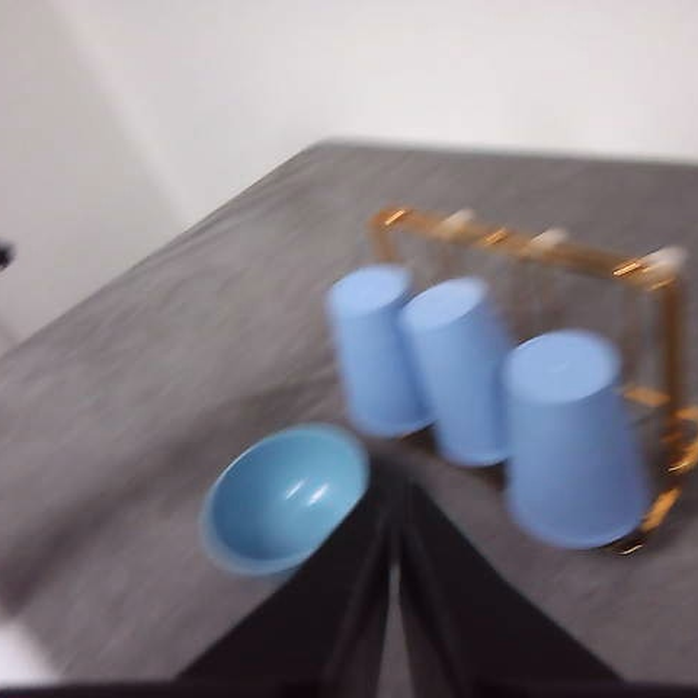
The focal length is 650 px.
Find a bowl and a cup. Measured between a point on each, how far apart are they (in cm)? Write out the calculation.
Bowl: pixel (274, 505), depth: about 50.7 cm
Cup: pixel (578, 493), depth: about 36.3 cm
Offset across the image: about 19.8 cm
Depth offset = 50.7 - 36.3 = 14.4 cm
Straight-line distance = sqrt(offset across the image^2 + depth offset^2) = sqrt(19.8^2 + 14.4^2) = 24.5 cm
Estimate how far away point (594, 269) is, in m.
0.363
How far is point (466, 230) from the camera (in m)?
0.428
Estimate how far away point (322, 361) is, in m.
0.657
